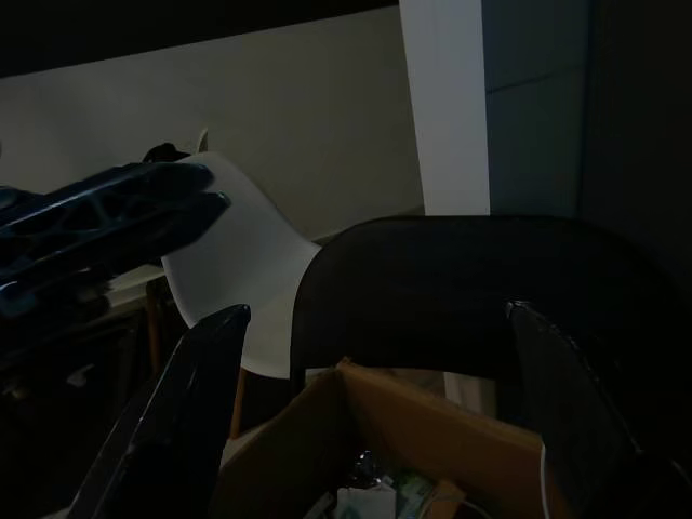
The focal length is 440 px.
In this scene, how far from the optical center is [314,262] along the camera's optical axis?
579 mm

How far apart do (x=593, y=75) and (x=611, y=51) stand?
3.1 centimetres

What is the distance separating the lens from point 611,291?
426 mm

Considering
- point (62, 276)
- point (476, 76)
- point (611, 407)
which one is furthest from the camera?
point (476, 76)

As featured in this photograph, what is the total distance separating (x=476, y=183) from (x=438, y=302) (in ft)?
0.483

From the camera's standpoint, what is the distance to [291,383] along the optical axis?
599 millimetres

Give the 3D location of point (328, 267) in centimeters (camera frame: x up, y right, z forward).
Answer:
(-1.7, -2.4, 57.0)

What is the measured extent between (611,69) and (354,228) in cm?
32.8

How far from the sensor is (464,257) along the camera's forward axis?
49.8 cm

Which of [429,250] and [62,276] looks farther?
[429,250]

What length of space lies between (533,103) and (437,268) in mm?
209

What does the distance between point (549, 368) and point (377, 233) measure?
1.510 feet

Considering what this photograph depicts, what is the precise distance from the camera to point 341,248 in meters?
0.565

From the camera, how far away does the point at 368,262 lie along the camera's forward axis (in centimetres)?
54.9

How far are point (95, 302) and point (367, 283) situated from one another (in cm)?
41.4

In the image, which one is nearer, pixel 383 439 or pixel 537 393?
pixel 537 393

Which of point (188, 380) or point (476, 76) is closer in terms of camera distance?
point (188, 380)

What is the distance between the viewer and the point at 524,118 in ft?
1.576

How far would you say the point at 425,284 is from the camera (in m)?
0.518

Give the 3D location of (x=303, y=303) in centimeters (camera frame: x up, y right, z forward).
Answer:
(-6.5, -5.7, 58.4)

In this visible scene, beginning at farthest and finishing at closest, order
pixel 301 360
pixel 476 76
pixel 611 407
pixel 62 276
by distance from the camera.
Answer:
pixel 301 360, pixel 476 76, pixel 62 276, pixel 611 407

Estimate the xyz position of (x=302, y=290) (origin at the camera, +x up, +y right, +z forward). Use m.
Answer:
(-0.047, -0.059, 0.585)

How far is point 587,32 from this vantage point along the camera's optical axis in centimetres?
47.0
